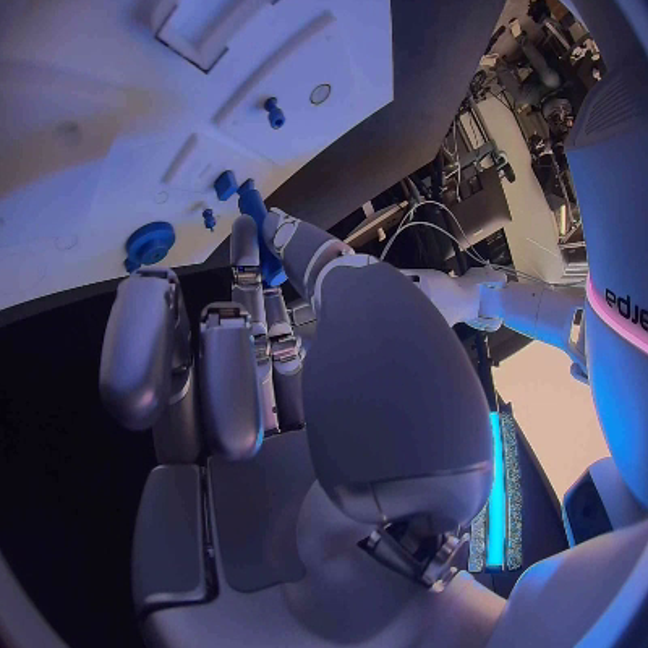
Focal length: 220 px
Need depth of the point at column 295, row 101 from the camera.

6.0 inches

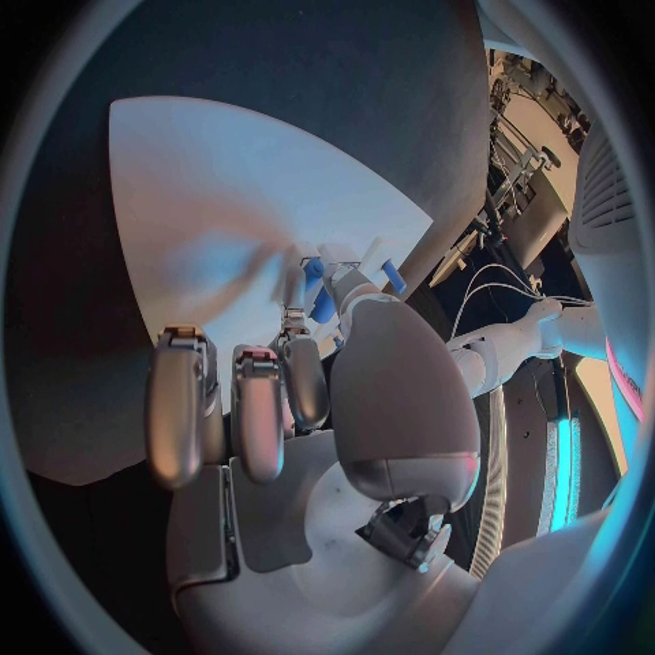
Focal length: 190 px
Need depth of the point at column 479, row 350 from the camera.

11.4 inches

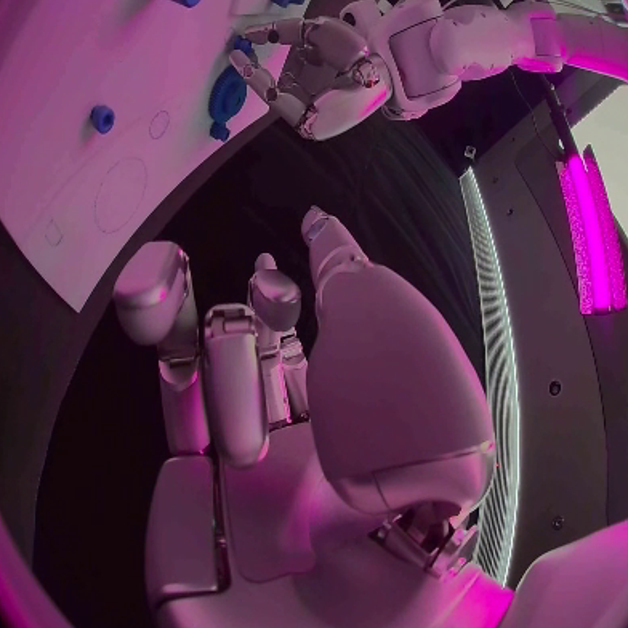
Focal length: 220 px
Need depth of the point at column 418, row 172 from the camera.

59.0 inches

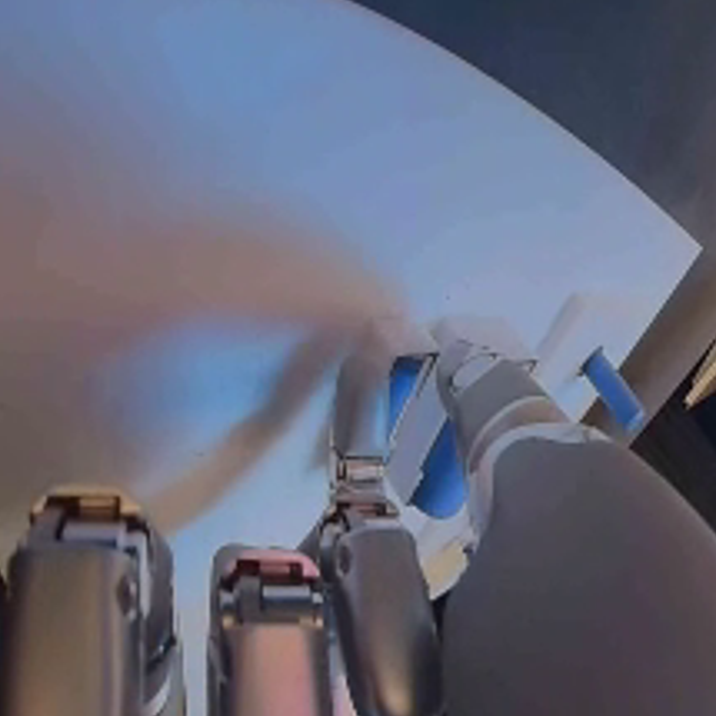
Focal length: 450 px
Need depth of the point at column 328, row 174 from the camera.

3.9 inches

